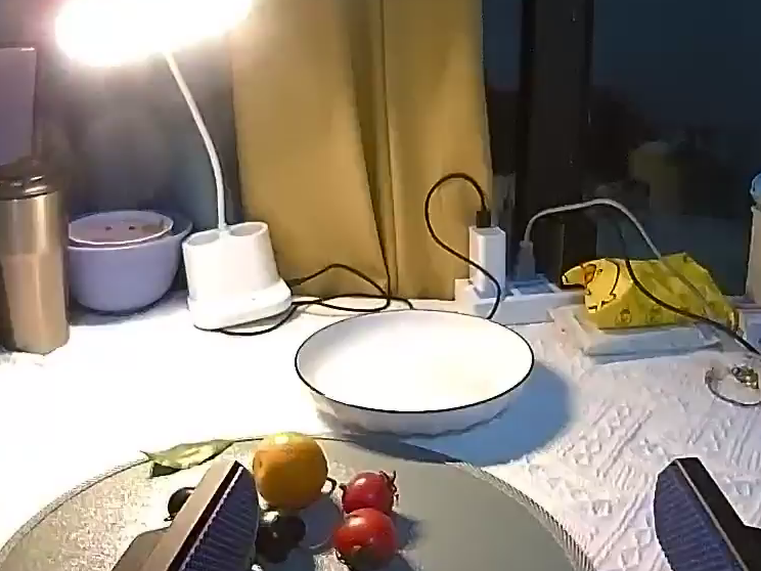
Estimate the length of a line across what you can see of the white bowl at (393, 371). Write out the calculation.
Physical size ≈ 17.3 cm
Opposite edges: (295, 367), (529, 375)
Size in pixels = √((529 - 295)² + (375 - 367)²) = 234 px
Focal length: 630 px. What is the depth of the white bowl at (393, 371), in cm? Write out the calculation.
Depth = focal length · physical size / size in pixels = 630 · 17.3 / 234 = 46.6 cm
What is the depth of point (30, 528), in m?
0.280
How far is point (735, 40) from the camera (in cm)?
65.8
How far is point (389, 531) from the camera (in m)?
0.287
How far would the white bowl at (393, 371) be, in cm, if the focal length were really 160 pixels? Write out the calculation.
Depth = focal length · physical size / size in pixels = 160 · 17.3 / 234 = 11.8 cm
